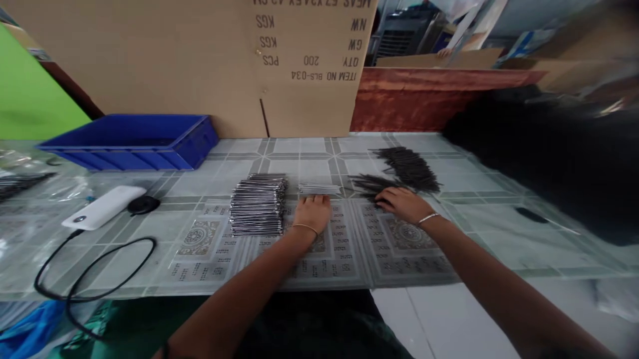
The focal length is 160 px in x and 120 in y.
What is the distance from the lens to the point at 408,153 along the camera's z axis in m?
0.586

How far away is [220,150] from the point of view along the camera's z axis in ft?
2.016

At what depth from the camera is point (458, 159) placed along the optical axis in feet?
2.029

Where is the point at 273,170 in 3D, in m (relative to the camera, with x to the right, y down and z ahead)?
(-0.131, -0.049, 0.537)

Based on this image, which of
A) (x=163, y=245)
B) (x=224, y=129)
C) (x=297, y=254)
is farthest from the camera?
(x=224, y=129)

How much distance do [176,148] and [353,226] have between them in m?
0.553

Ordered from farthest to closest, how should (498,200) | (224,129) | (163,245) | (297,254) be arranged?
1. (224,129)
2. (498,200)
3. (163,245)
4. (297,254)

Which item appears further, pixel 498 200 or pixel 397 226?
pixel 498 200

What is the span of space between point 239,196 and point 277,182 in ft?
0.350

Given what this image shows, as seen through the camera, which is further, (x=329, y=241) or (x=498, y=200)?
(x=498, y=200)

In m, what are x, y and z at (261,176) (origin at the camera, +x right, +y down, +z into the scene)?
(-0.161, -0.021, 0.499)

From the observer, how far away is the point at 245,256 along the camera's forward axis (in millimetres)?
333

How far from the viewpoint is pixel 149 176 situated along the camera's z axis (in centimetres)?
50.3

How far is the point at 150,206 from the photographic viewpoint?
0.412 meters

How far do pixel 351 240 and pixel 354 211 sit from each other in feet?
0.323

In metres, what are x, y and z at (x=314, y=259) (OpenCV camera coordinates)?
(0.004, 0.214, 0.329)

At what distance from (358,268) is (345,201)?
201mm

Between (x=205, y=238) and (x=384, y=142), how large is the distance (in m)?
0.765

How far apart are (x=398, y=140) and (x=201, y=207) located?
0.822m

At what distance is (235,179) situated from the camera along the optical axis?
1.645 feet

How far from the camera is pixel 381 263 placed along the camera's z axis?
0.327 meters

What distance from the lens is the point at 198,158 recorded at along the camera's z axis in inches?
21.17

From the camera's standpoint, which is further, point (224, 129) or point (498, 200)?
point (224, 129)
